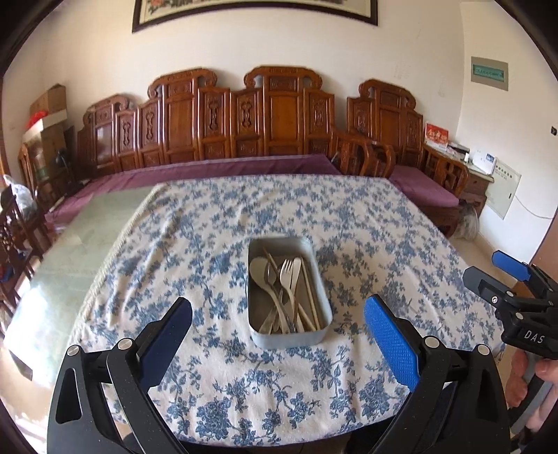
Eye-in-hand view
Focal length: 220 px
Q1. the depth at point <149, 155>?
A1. 1269 millimeters

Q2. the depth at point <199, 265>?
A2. 440 millimeters

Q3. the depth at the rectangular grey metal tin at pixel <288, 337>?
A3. 277 millimeters

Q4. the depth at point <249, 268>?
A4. 380 millimeters

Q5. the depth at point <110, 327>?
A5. 289 millimeters

